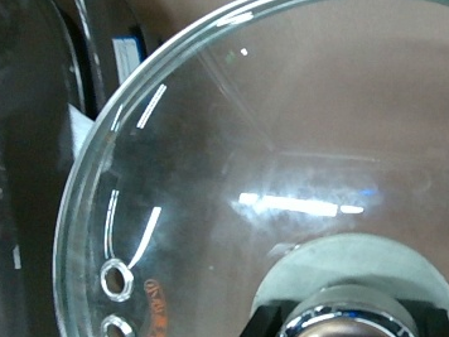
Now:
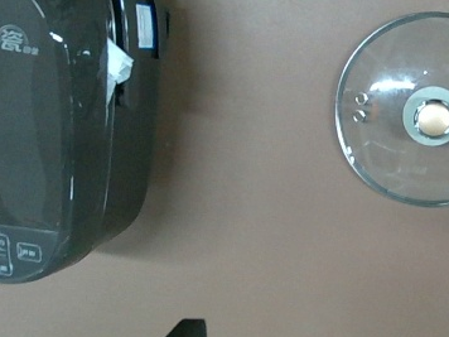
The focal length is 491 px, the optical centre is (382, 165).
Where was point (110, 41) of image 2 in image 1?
[74, 106]
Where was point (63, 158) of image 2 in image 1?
[9, 315]
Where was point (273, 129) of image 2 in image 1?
hidden
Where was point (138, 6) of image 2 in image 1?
[116, 42]
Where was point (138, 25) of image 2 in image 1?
[118, 72]
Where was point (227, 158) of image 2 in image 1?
hidden
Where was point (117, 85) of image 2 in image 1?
hidden
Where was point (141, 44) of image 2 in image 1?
hidden
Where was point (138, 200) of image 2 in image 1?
hidden
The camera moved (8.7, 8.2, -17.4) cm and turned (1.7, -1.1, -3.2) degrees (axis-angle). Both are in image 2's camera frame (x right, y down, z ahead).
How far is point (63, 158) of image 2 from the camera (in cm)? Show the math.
Match in image 1: (9, 315)
Lens distortion: small
With the camera's turn undone = (9, 315) rotated by (-1.7, 1.1, 3.2) degrees = (12, 308)
Shift in y = 308 − 158 = 150 px
Pixels from centre = 308 − 165 = 143 px
Depth = (focal length × move down − pixels from centre × move ahead) ÷ shift = (491 × 8.2 − 143 × (-17.4)) ÷ 150 = (4026.2 − (-2488.2)) ÷ 150 = 6514.4 ÷ 150 = 43.4 cm
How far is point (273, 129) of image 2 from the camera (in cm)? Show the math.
Match in image 1: hidden, so can't triangulate
Depth by eye ≈ 61.9 cm
